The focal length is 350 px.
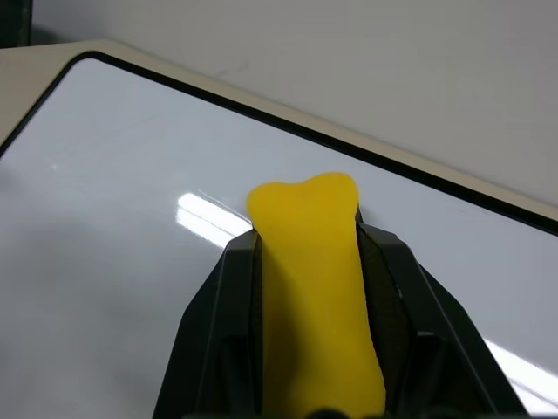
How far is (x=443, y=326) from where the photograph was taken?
6.3 centimetres

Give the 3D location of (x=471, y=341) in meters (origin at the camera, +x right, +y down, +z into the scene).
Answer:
(0.035, 0.024, 0.061)

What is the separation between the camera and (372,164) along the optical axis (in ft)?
0.398

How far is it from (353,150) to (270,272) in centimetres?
5.9

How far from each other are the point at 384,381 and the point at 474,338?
24 millimetres

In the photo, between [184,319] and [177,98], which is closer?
[184,319]

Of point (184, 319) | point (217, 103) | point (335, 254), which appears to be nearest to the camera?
point (184, 319)

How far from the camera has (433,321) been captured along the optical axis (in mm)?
63

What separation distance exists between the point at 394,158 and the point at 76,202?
11.8 cm

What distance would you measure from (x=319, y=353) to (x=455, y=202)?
6.8cm

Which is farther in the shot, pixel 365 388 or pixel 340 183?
pixel 340 183

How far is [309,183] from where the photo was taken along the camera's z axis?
10.6 cm

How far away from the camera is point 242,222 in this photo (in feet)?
0.394

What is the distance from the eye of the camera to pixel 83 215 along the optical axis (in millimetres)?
125

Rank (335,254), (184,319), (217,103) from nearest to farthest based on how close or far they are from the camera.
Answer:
(184,319) → (335,254) → (217,103)

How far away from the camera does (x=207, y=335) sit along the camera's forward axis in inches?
2.49

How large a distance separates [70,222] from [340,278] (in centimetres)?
9.8

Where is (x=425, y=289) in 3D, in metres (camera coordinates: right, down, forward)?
(0.030, 0.016, 0.069)

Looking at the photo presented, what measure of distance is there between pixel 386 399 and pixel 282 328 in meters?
0.027

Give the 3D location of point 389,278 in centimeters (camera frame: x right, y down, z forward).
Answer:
(2.4, 1.5, 7.3)

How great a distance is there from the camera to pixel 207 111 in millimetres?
135

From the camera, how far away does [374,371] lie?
0.255ft

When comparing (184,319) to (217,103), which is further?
(217,103)
